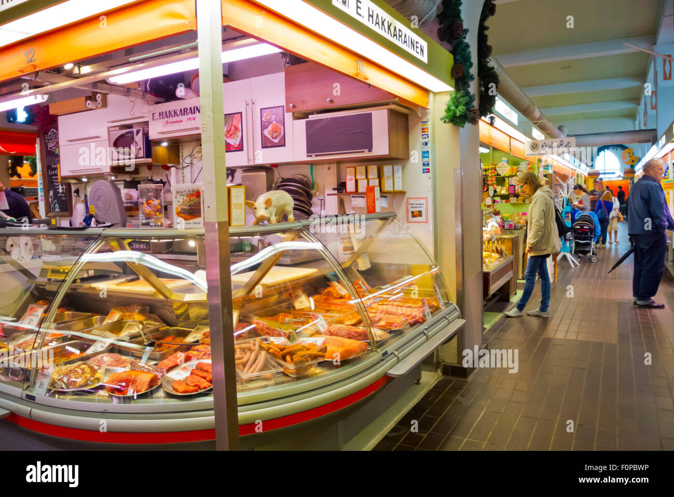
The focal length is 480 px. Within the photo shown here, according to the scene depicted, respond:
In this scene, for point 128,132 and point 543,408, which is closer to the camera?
point 543,408

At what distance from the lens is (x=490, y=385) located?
4.43 meters

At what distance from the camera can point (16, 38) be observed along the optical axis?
283 cm

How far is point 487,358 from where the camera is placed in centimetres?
509

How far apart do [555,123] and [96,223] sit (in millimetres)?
27778

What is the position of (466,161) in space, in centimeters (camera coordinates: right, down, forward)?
(125, -84, 469)

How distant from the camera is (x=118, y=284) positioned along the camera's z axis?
3.49 metres

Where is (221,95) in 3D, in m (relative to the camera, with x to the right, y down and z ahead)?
(-0.49, -0.65, 2.04)

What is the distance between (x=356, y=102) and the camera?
181 inches

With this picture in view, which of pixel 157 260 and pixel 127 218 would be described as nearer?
pixel 157 260

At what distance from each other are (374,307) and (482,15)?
3.25 meters

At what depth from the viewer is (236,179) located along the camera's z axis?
6.18m

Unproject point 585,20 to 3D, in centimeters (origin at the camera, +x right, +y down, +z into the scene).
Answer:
(512, -470, 998)

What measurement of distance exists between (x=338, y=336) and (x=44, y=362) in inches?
65.5

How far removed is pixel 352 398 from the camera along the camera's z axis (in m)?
2.82

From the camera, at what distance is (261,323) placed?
3.09m

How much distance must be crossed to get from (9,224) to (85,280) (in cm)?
71

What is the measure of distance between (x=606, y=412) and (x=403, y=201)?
255 cm

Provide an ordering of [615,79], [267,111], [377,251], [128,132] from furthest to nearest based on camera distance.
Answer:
[615,79] → [128,132] → [267,111] → [377,251]

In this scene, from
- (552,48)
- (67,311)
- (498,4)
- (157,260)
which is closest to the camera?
(157,260)

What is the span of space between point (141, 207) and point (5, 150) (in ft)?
17.1

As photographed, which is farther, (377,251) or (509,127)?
(509,127)

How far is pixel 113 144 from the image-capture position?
668 centimetres
